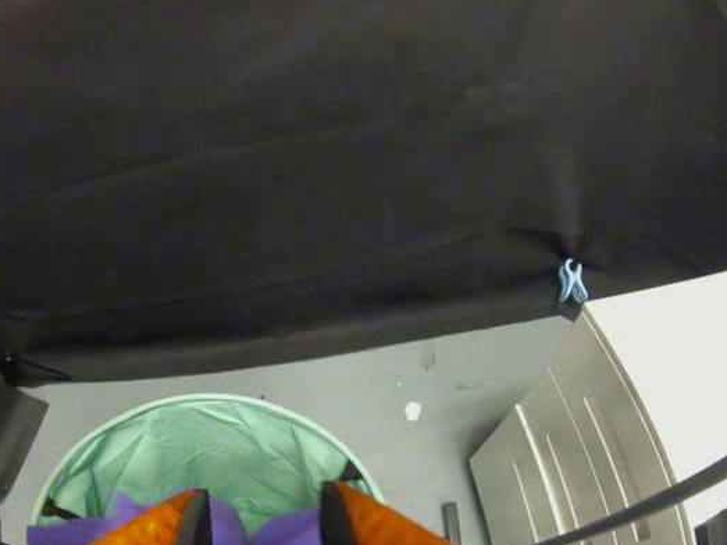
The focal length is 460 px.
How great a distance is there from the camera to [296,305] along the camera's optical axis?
972 millimetres

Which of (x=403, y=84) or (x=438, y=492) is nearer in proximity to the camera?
(x=403, y=84)

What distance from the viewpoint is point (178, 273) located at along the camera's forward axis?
793 mm

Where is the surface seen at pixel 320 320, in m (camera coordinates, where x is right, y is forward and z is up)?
(-0.101, 1.044, -0.129)

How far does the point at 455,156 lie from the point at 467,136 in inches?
2.01

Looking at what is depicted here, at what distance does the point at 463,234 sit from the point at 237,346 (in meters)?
0.61

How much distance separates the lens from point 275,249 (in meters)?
0.84

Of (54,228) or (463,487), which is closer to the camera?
(54,228)

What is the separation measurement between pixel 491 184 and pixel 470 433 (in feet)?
2.35

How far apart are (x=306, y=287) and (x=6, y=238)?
2.018 ft

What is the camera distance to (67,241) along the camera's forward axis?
0.65m

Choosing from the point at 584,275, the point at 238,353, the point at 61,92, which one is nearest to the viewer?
the point at 61,92

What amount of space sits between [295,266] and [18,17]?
2.351 ft

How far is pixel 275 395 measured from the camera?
1154mm

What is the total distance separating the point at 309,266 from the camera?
0.90m

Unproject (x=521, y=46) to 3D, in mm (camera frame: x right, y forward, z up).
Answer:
(321, 686, 467)

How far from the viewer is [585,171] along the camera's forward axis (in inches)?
37.56

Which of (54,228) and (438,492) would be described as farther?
(438,492)

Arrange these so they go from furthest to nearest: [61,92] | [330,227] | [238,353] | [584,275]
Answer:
[584,275]
[238,353]
[330,227]
[61,92]

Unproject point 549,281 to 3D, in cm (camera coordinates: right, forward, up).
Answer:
(55.5, 123.3, -1.9)

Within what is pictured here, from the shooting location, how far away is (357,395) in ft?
3.92

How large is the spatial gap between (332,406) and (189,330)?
477mm

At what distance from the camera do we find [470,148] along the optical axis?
2.694 feet
